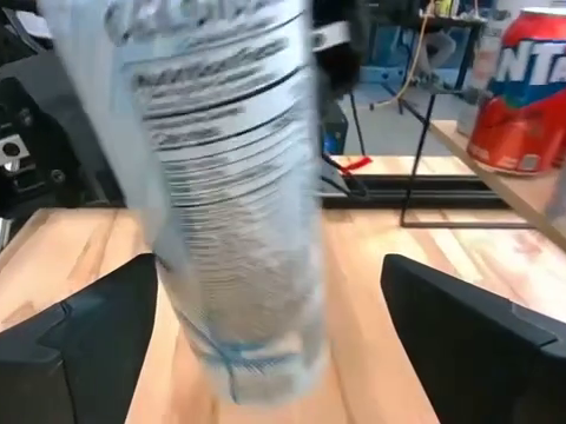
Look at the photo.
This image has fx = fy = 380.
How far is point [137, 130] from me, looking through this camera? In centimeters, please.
7.4 centimeters
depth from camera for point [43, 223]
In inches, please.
19.0 inches
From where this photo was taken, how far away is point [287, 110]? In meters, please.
0.082 meters
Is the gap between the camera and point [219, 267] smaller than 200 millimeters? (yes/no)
yes
